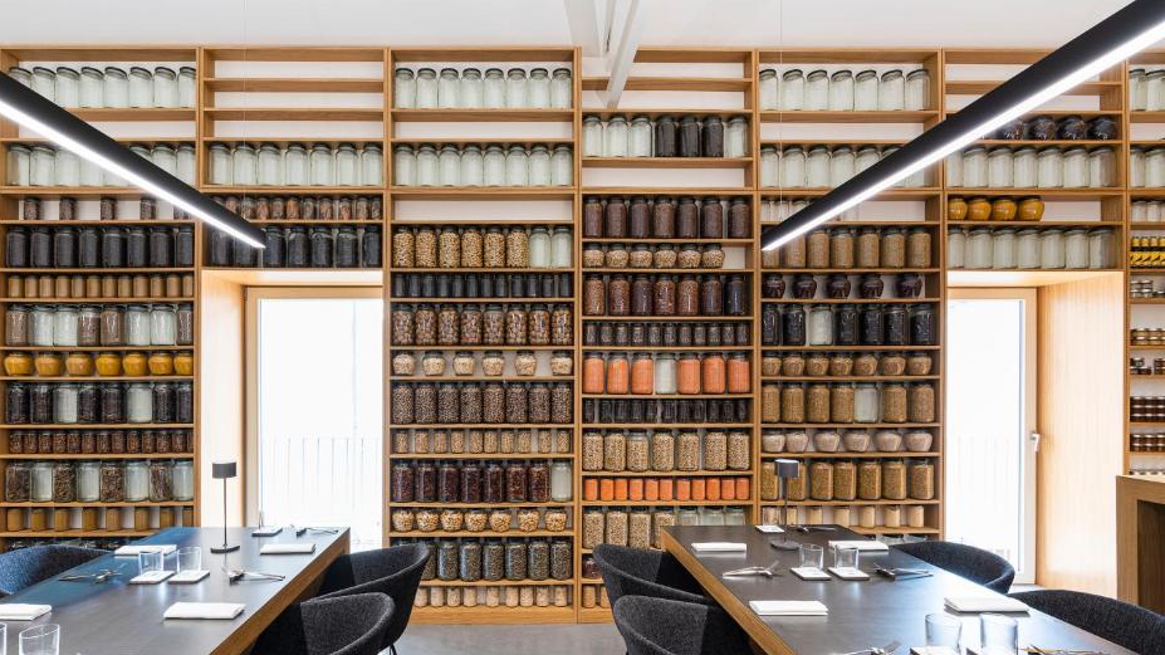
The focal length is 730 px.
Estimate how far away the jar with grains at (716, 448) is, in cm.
448.4
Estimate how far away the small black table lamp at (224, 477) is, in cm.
308.0
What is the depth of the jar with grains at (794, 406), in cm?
448.0
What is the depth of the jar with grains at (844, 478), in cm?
448.8
